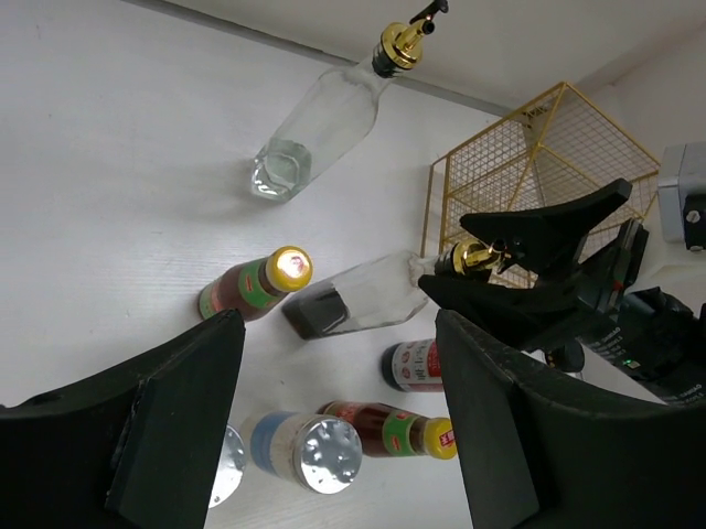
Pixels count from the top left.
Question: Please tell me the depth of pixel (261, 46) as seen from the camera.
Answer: ~57.3 centimetres.

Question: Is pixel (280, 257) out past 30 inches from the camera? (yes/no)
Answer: No.

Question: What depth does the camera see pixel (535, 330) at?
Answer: ~26.1 centimetres.

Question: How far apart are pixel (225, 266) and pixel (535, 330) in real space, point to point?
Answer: ~33.7 centimetres.

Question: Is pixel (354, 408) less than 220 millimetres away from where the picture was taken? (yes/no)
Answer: No.

